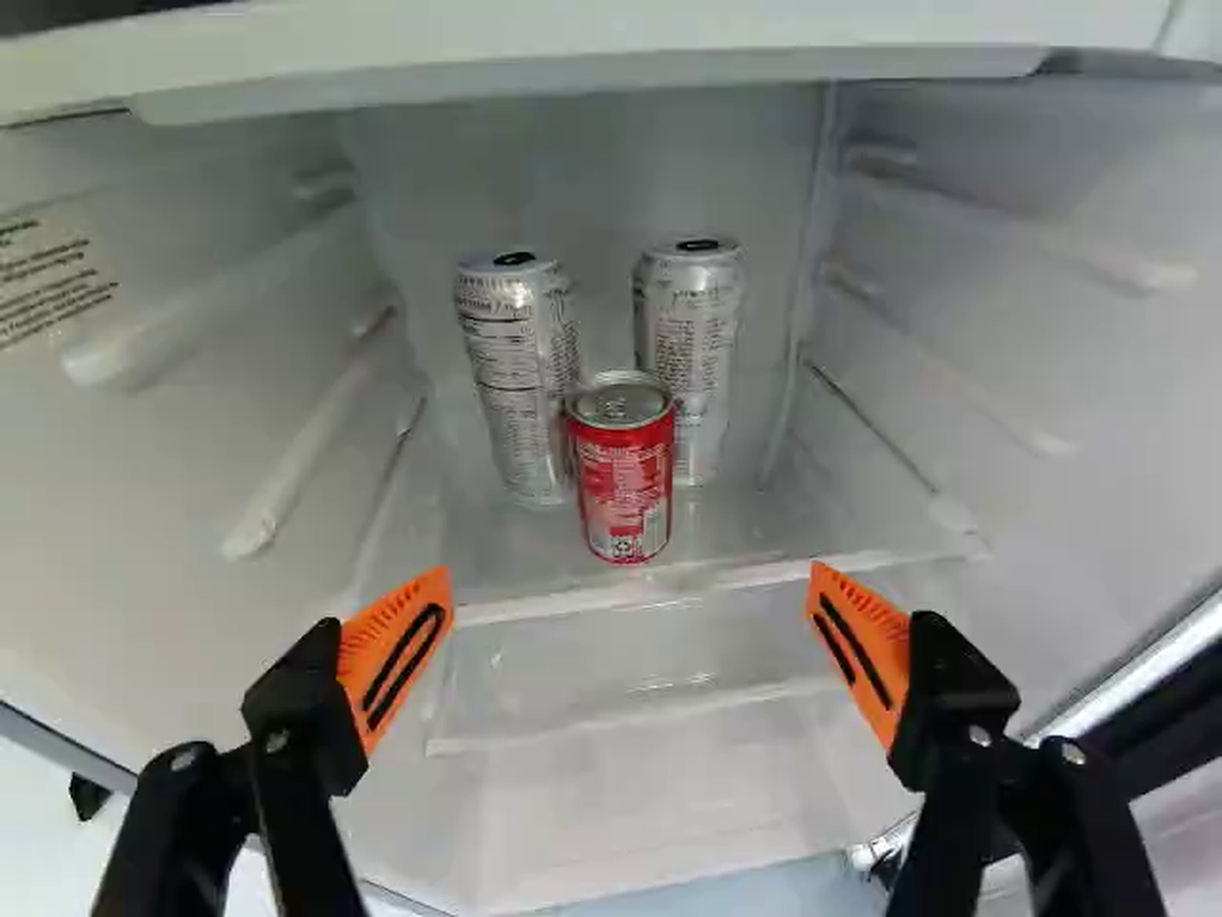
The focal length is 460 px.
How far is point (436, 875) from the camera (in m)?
0.359
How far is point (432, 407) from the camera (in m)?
0.447
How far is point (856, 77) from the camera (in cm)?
14.7
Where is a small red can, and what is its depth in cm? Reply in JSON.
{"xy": [621, 419], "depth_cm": 22.2}
